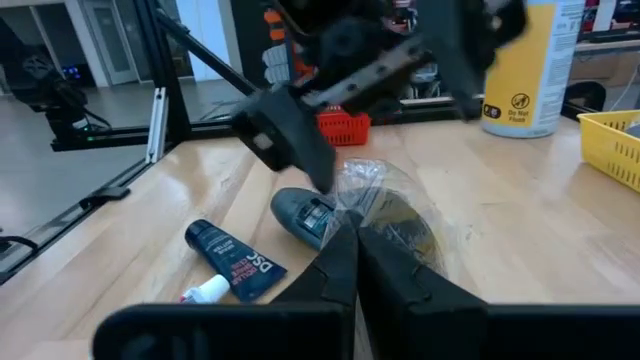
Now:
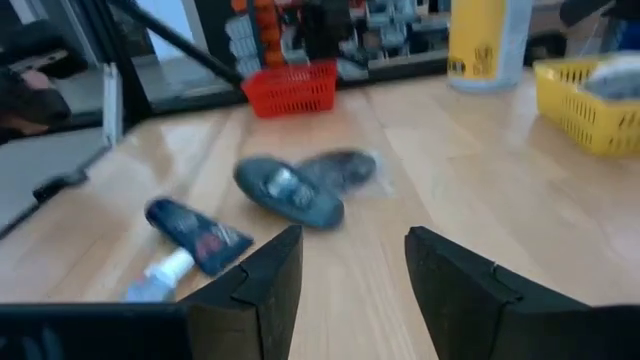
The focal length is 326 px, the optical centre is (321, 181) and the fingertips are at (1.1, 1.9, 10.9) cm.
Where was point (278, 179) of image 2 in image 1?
[314, 213]
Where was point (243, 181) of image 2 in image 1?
[279, 212]
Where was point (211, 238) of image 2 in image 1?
[246, 265]
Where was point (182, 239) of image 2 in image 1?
[218, 263]
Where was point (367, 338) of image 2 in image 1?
out of view
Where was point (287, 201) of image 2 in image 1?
[322, 236]
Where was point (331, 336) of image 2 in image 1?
out of view
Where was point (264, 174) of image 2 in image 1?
[300, 206]
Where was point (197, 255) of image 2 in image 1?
[232, 280]
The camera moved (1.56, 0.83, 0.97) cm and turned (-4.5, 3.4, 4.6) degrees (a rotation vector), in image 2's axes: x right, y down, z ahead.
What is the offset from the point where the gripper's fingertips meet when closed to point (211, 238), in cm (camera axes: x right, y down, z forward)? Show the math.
Same point in image 1: (246, 265)
Lens distortion: small
Corrected for the turn = (246, 265) rotated by (4.5, -3.4, -4.6) degrees = (233, 246)
Disparity in x = 233 - 211 = 22 px
Pixels from centre = 233 - 321 = -88 px
Depth = (focal length * move right - pixels from centre * move ahead) / disparity = (326 * 1.56 - (-88) * 0.97) / 22 = (508.56 - (-85.36)) / 22 = 593.92 / 22 = 27.0 cm
Right of the camera = (x - centre x) * depth / focal length = (211 - 321) * 27.0 / 326 = -9.1 cm
Down from the camera = (y - centre y) * depth / focal length = (238 - 181) * 27.0 / 326 = 4.7 cm
From the fingertips = (right, down, depth) - fingertips = (-9.1, 4.7, 27.0) - (1.1, 1.9, 10.9) = (-10.2, 2.8, 16.1) cm
Between the fingers? no
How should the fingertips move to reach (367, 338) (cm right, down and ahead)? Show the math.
Same point in image 1: out of view, so can't triangulate
Depth ~ 18.6 cm
Right of the camera = (x - centre x) * depth / focal length = (367 - 321) * 18.6 / 326 = 2.6 cm
Down from the camera = (y - centre y) * depth / focal length = (338 - 181) * 18.6 / 326 = 9.0 cm
From the fingertips = (right, down, depth) - fingertips = (2.6, 9.0, 18.6) - (1.1, 1.9, 10.9) = (1.5, 7.1, 7.7) cm
Between the fingers? no
